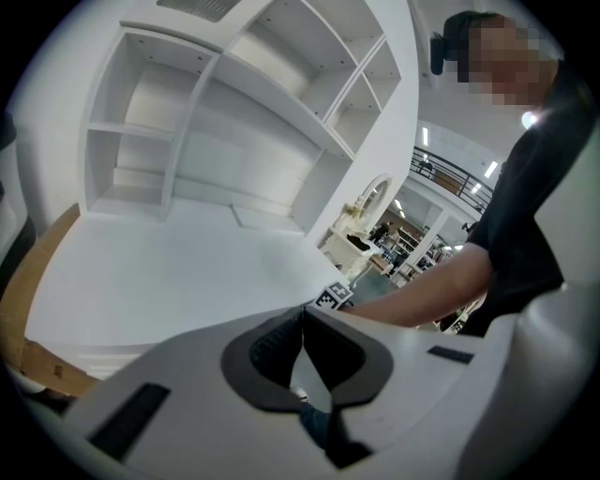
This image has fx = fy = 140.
Please tell me the depth of the spot at (217, 249) as seen from the camera. (in metres) Approximately 0.400 m
Is the spot at (344, 270) farther from the camera than the spot at (362, 114), or is it the other way around? The spot at (344, 270)
Depth to the spot at (190, 296), please. (in metres) Approximately 0.244 m
